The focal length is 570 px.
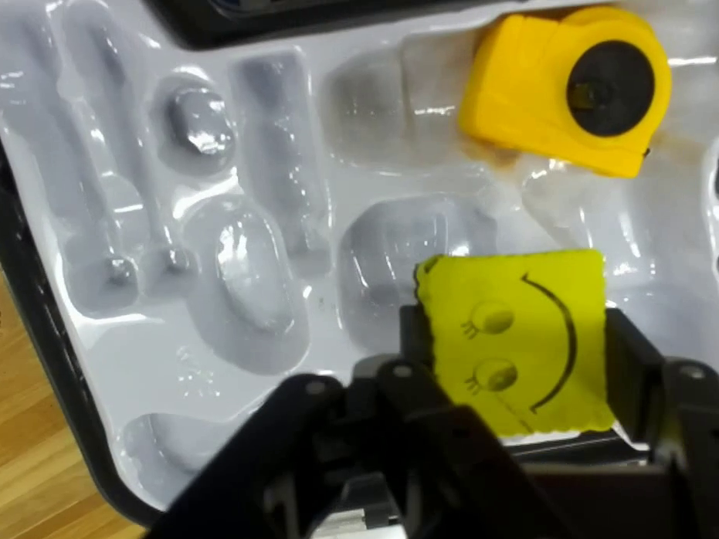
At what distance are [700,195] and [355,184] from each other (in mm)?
119

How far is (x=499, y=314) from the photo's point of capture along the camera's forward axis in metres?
0.15

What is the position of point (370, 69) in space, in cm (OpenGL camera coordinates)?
(0.4, 7.1, -20.2)

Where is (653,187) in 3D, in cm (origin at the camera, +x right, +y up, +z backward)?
(11.0, 3.1, -20.4)

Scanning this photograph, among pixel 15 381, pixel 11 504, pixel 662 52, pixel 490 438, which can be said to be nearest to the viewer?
pixel 490 438

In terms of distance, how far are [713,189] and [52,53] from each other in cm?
21.5

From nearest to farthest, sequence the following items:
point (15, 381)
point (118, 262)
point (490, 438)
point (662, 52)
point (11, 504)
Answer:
point (490, 438), point (662, 52), point (118, 262), point (15, 381), point (11, 504)

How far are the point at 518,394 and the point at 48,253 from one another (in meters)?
0.16

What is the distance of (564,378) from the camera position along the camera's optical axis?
0.15 meters

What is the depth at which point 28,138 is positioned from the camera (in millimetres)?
186

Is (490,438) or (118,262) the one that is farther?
(118,262)

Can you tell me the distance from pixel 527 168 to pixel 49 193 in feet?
0.54

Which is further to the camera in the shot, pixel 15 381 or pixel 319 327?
pixel 15 381

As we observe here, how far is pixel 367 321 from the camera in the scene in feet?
0.73

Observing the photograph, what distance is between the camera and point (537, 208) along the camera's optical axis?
0.704ft

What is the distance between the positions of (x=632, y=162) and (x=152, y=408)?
19.6cm

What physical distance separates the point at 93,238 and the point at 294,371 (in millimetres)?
83

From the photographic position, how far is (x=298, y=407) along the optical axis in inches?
4.40

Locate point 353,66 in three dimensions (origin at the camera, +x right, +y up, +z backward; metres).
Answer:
(-0.002, 0.066, -0.185)

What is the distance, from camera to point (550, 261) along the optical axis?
0.505ft

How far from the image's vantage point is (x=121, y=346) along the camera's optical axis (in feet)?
0.70

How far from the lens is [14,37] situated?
176 millimetres

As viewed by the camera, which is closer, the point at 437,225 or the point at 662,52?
the point at 662,52
